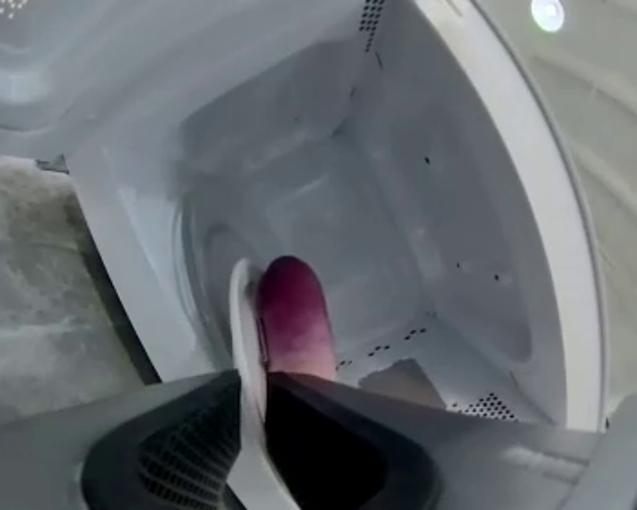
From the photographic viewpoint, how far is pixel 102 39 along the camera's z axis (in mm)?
62

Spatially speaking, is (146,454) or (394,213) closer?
(146,454)

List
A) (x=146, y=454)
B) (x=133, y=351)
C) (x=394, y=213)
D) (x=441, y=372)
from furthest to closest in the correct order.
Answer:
(x=394, y=213) → (x=441, y=372) → (x=133, y=351) → (x=146, y=454)

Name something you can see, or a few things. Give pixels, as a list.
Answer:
- eggplant (293,313)

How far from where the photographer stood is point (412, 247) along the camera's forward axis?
0.361 metres

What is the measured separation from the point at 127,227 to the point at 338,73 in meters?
0.181

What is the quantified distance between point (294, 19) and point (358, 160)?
0.837 feet

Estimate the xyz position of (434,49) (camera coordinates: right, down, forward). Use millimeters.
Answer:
(64, -103, 120)

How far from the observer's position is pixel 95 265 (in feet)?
0.399

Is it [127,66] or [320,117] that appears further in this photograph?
[320,117]

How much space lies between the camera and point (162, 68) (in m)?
0.094

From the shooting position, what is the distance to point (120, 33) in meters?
0.066

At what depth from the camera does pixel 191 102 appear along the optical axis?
0.123 m

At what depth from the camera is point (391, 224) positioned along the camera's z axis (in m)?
0.365

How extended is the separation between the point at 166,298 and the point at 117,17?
12.3 centimetres

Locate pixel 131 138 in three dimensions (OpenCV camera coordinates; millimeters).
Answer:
(-97, -63, 116)

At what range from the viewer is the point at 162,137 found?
13.5 centimetres

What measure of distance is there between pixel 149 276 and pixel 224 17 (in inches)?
4.93
